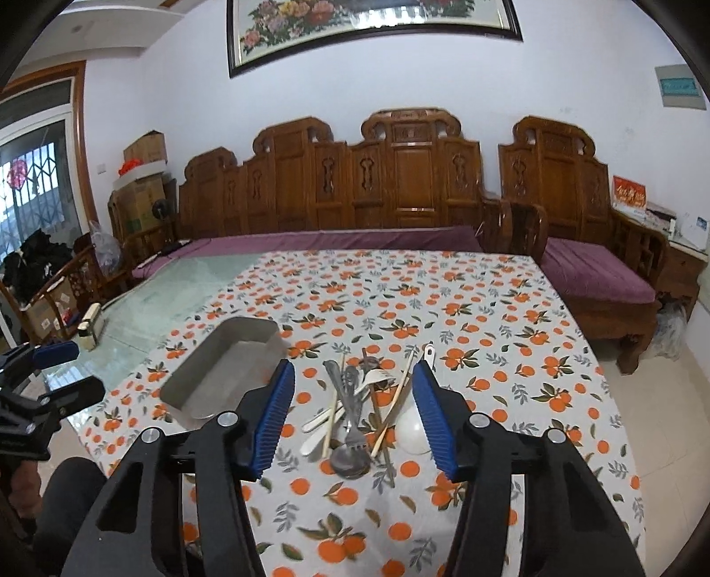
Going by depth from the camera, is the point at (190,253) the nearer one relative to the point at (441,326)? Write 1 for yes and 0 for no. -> 0
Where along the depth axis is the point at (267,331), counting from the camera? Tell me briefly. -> Roughly 447 millimetres from the viewpoint.
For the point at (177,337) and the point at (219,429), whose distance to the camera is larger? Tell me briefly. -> The point at (177,337), by depth.
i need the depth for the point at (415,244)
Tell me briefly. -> Somewhere near 1138 millimetres.
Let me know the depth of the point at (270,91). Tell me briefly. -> The point at (270,91) sits about 1272 millimetres away.
